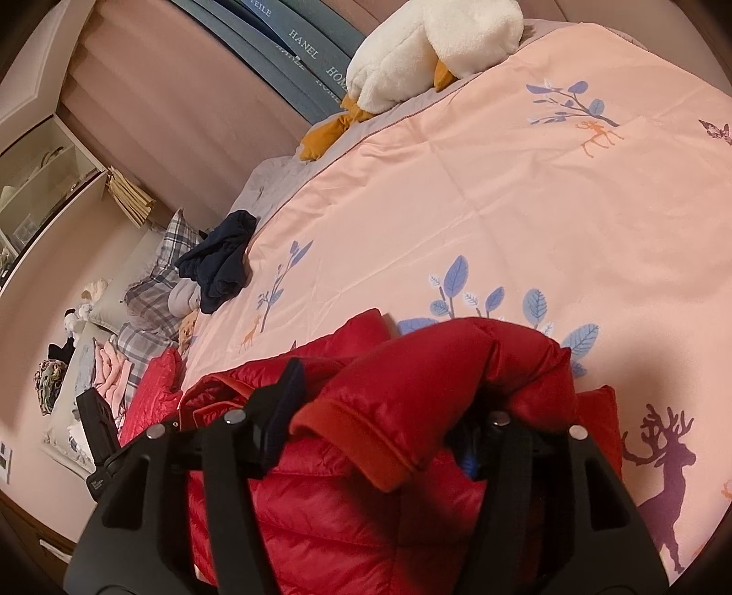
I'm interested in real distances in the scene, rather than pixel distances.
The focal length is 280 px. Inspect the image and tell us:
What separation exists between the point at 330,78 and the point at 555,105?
1049 mm

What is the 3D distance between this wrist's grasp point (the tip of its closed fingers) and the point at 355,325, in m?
0.11

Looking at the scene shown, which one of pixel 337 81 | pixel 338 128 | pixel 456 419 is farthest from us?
pixel 337 81

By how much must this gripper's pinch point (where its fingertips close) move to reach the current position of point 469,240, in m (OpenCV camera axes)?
(0.099, -0.087, 0.130)

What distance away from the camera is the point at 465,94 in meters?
0.39

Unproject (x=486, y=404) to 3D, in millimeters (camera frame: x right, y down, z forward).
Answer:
(40, 38, 83)

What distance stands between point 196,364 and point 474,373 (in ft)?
2.58

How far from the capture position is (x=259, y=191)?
46.18 inches

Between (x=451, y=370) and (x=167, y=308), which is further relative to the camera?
(x=167, y=308)

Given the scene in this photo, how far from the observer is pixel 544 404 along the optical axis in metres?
0.08

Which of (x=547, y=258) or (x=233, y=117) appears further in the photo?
(x=233, y=117)

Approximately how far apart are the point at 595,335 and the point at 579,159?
0.19 metres

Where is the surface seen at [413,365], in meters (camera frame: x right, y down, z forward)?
(0.014, 0.022, 0.082)

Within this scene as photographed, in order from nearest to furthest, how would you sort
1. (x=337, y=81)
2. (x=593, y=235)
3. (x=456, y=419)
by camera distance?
1. (x=456, y=419)
2. (x=593, y=235)
3. (x=337, y=81)

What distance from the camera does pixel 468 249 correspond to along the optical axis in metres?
0.25

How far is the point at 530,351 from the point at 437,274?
0.18 m

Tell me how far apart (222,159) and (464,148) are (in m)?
1.36

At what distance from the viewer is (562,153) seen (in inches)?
8.68

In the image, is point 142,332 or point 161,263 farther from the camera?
point 161,263

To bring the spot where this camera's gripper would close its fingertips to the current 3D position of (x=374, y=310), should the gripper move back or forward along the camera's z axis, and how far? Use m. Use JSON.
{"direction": "forward", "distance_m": 0.121}

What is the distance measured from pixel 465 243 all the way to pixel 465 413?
20.9cm

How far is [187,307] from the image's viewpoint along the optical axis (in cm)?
90.5

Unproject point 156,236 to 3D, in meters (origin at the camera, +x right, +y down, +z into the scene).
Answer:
(-1.330, -0.349, 1.397)

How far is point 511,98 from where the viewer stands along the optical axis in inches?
13.85

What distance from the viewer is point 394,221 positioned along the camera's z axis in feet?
1.24

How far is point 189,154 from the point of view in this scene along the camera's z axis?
3.910ft

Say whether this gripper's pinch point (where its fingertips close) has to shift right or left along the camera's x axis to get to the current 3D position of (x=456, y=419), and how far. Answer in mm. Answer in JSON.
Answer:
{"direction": "right", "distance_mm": 26}
